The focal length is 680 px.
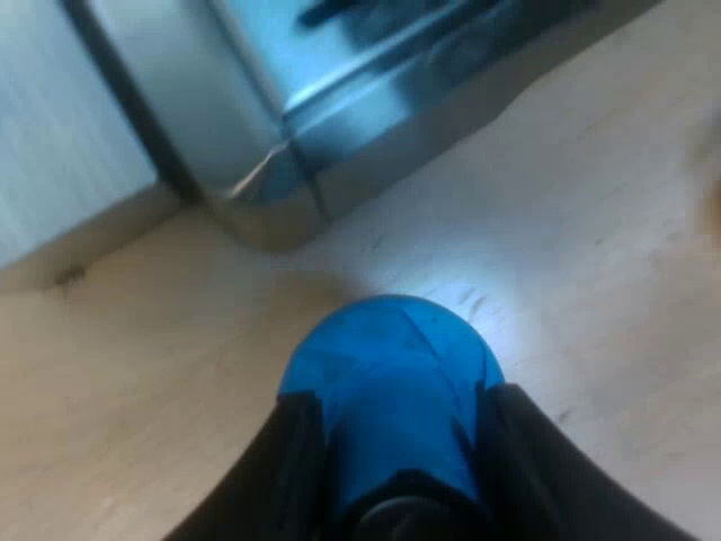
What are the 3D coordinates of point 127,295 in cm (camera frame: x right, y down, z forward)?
(-7.2, 0.2, 20.5)

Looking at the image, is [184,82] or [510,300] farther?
[510,300]

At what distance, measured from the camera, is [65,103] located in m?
0.150

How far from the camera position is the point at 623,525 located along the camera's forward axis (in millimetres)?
73

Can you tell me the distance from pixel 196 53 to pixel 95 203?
4.0cm

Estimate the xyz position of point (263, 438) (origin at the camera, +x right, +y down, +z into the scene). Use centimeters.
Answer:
(-1.5, 2.2, 9.9)

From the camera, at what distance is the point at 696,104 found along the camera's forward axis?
0.728 ft

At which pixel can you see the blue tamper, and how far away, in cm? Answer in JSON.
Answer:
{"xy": [388, 344], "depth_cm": 13.4}

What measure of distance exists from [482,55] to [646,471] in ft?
0.484

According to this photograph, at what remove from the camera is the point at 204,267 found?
0.207 m

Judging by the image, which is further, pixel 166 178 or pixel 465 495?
pixel 166 178

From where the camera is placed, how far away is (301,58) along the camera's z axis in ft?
0.491

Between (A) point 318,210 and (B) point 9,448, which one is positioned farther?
(B) point 9,448

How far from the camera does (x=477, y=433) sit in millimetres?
99

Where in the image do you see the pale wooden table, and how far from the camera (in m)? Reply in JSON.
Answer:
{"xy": [135, 383], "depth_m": 0.206}

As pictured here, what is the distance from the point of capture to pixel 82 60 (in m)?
0.150

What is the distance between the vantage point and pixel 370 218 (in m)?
0.212

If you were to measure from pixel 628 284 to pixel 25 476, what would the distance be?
0.639ft

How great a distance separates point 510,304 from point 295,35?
0.363 feet
